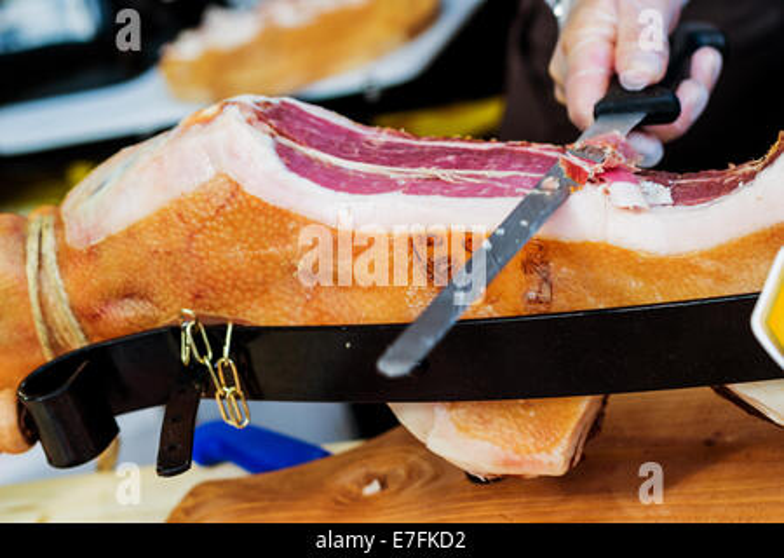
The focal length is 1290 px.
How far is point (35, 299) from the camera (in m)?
0.977
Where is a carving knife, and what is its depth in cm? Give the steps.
Pixel: (544, 201)
Endpoints: (384, 372), (708, 27)
Size in the image = sqrt((708 - 384)^2 + (372 - 27)^2) = 473 px
True size: about 30.6 cm
Distance = focal length * true size / size in the image = 1290 * 30.6 / 473 = 83.5 cm
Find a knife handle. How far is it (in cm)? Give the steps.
Pixel: (664, 89)
Endpoints: (594, 117), (716, 28)
Size in the image = sqrt((716 - 594)^2 + (117 - 28)^2) = 151 px
True size: about 11.7 cm
Distance = focal length * true size / size in the image = 1290 * 11.7 / 151 = 100.0 cm
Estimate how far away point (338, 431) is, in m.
1.383
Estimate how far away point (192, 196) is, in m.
0.938
